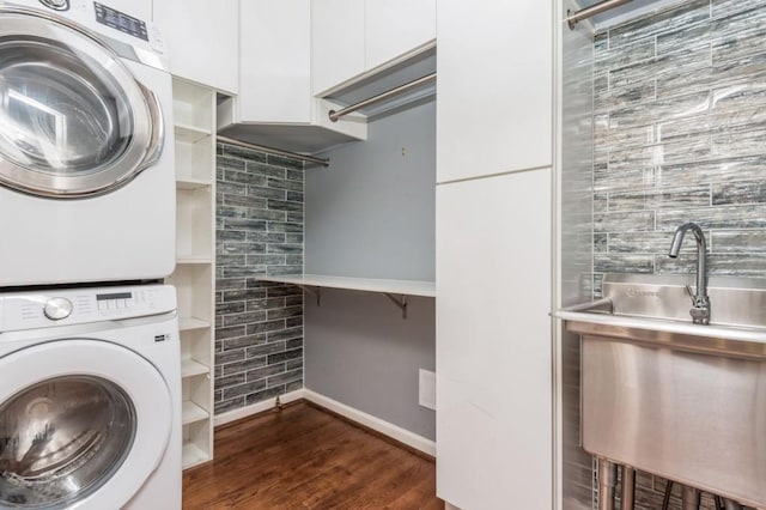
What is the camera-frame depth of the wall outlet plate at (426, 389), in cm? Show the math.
Edge pixels: (426, 369), (426, 408)
Real size across the view ≈ 20.8 cm
Size in the image = 408 - 369 = 39 px
Focal length ≈ 390 px
Depth = focal length · real size / size in the image = 390 · 20.8 / 39 = 208.0 cm
